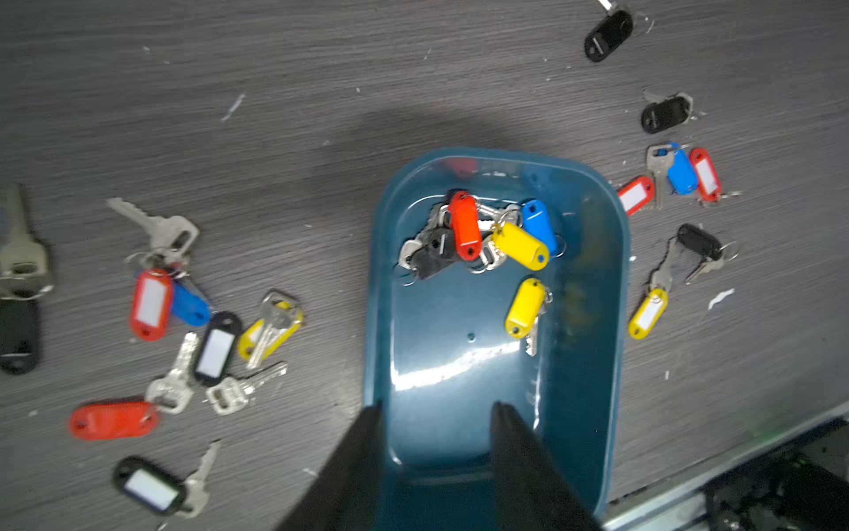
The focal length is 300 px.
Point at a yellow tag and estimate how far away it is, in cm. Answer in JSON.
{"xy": [652, 306], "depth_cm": 27.3}
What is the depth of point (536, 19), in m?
0.238
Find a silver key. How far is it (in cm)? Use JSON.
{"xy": [228, 395], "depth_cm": 20.8}
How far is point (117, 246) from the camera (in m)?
0.190
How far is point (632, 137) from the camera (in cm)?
26.3
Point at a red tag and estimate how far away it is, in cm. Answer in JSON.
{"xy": [154, 286], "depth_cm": 18.6}
